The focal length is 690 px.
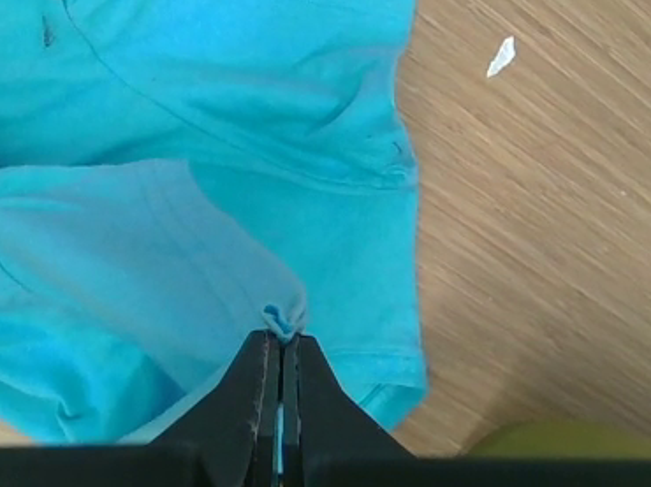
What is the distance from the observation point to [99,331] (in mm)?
320

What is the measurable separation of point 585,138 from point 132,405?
310 millimetres

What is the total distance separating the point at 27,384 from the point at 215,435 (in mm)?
265

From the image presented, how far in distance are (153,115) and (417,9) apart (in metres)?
0.164

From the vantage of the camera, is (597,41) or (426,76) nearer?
(426,76)

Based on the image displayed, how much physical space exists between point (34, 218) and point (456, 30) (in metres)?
0.257

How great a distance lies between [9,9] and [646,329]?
1.358ft

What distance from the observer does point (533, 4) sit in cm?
42.2

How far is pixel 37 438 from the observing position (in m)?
0.325

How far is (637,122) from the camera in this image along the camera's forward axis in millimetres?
446

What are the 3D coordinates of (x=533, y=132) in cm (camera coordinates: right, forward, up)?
(12.5, 42.2, 6.6)

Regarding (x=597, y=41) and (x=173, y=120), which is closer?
(x=173, y=120)

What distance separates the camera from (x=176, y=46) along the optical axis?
35.0cm

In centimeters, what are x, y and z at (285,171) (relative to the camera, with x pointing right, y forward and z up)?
(-2.1, 36.1, 3.7)

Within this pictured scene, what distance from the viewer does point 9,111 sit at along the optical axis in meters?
0.326

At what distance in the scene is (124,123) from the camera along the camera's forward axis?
1.112ft

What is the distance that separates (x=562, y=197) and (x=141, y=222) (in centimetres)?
26.3

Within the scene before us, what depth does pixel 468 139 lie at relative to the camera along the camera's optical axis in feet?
1.341

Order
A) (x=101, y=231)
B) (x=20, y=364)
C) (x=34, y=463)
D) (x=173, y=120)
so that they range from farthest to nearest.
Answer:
(x=173, y=120) > (x=20, y=364) > (x=101, y=231) > (x=34, y=463)

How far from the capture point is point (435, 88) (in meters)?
0.402

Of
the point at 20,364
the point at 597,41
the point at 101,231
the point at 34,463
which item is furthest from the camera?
the point at 597,41

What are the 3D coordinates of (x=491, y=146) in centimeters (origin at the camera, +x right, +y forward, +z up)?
(9.8, 41.3, 5.7)

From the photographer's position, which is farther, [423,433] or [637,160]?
[637,160]
